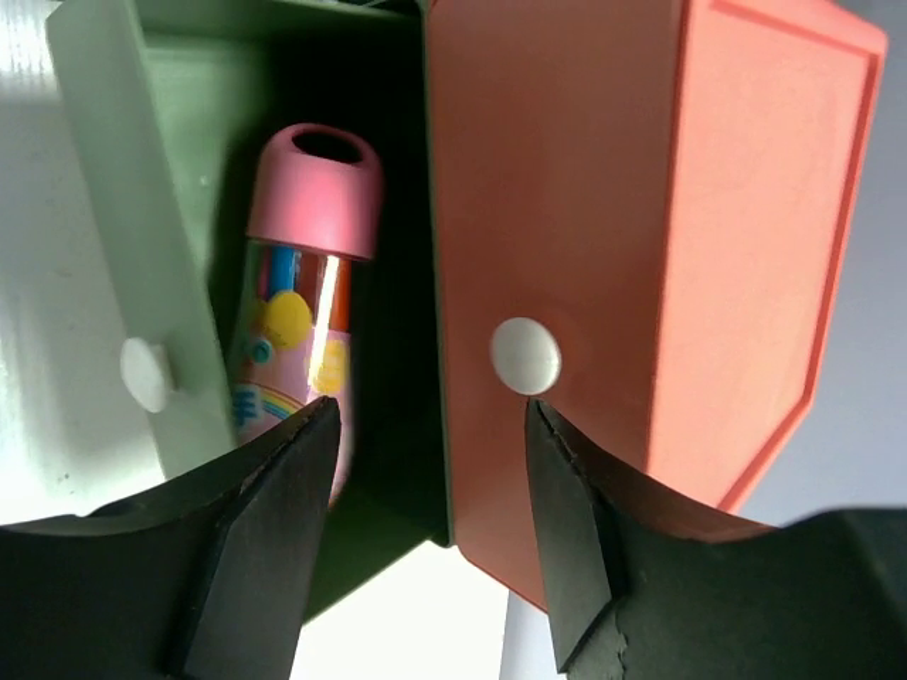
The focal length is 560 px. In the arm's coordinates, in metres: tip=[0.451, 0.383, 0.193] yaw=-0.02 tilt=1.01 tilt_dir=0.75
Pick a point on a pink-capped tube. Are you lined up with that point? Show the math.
Pink-capped tube: pixel (299, 313)
Spot straight below the gripper: (287, 361)
Offset right in the picture ~ 0.005 m
Offset up in the picture ~ 0.016 m
Picture right, in the arm's axes = (cos(yaw), sin(yaw)) = (cos(-0.02), sin(-0.02)) = (1.000, -0.020)
Picture up, in the arm's axes = (-sin(yaw), cos(yaw)) = (0.020, 1.000)
Move = offset right * picture right + offset up * picture up = 0.005 * (1.000, -0.020) + 0.016 * (0.020, 1.000) = (0.005, 0.016) m
New position = tip + move = (0.451, 0.383) + (0.005, 0.016) = (0.456, 0.399) m
Length of the move = sqrt(0.005**2 + 0.016**2) = 0.017 m
Lined up (within 0.02 m)? 0.017 < 0.02, so yes
